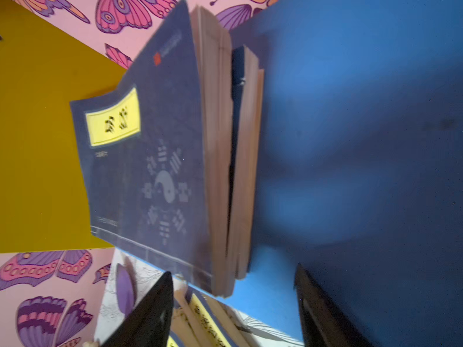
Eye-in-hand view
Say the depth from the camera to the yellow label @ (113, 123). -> It's about 17.1cm away.
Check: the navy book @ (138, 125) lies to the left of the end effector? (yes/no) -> yes
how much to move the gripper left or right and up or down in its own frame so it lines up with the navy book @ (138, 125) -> Shift 6.6cm left and 5.1cm up.
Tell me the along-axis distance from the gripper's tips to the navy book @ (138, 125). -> It's 7.9cm.
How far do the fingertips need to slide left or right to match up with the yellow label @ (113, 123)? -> Just about 10.2cm left.
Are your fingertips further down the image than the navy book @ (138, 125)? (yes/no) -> Yes.
